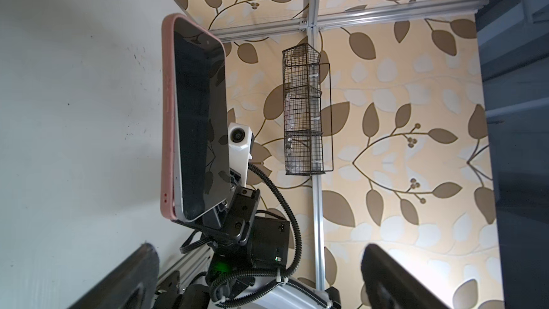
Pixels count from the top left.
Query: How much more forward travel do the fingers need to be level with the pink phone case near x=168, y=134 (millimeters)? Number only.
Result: 76
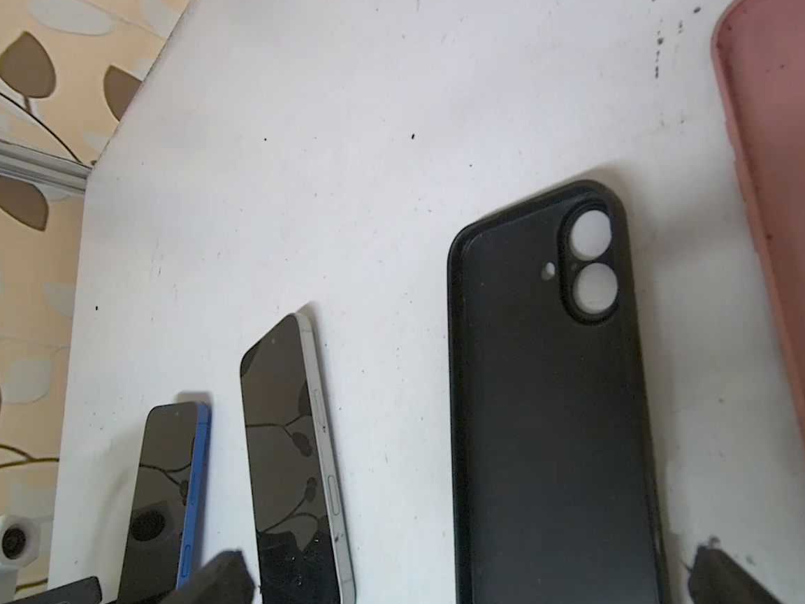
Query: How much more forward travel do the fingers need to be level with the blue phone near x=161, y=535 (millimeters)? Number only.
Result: 164
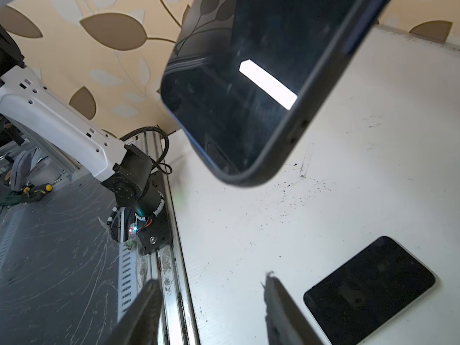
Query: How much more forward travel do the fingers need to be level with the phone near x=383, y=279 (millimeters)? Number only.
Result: 139
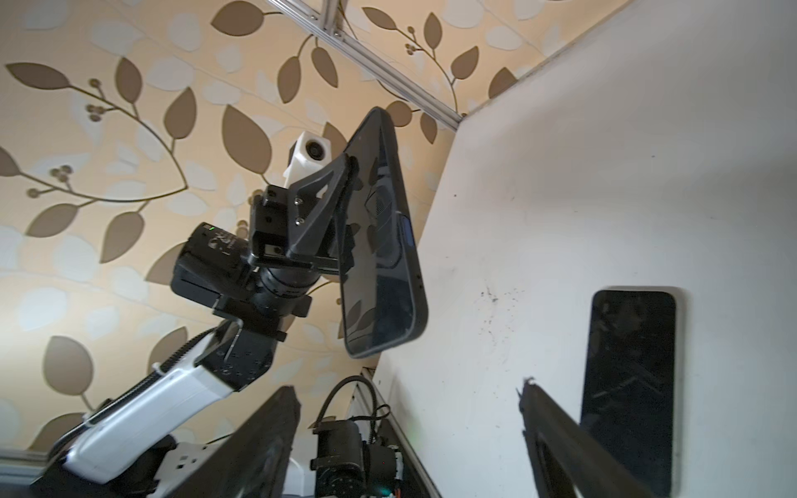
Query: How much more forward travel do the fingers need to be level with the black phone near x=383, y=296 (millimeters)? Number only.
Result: 66
